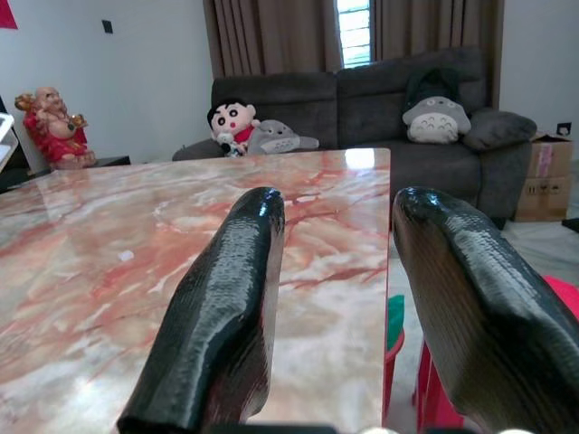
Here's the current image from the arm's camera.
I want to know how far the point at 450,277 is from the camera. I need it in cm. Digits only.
6.6
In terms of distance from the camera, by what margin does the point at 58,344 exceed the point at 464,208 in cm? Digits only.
21.8
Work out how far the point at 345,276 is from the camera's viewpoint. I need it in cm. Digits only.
33.2
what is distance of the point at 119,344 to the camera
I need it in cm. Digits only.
28.2
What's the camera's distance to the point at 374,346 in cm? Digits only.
24.7
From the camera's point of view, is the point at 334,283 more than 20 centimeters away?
yes
